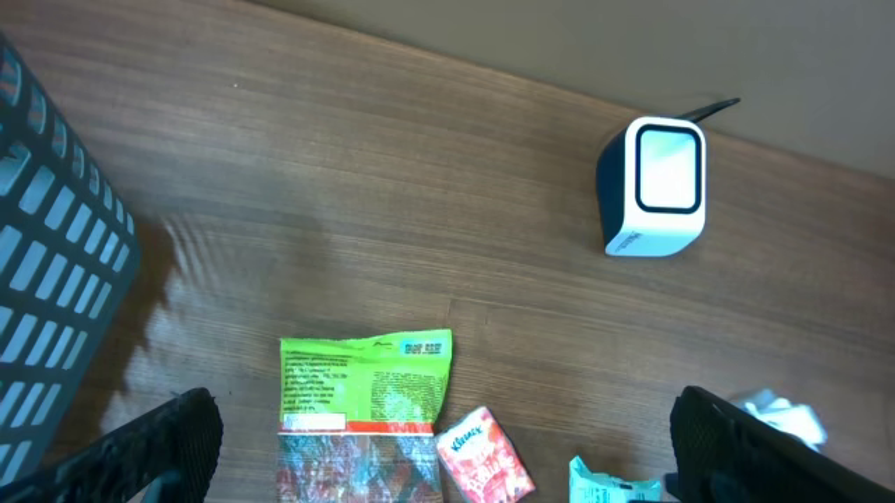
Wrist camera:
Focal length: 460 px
How far ahead along the tool axis is the green snack bag at column 365, row 384 from the TCP? [meters]

0.208 m

Left or right of the gripper: the green snack bag at column 365, row 384?

left

From the wrist camera, does the white barcode scanner show up left or right of the gripper?

right

Along the line the hand is pointing, how far ahead of the fingertips does the white barcode scanner lie? [meters]

0.351 m

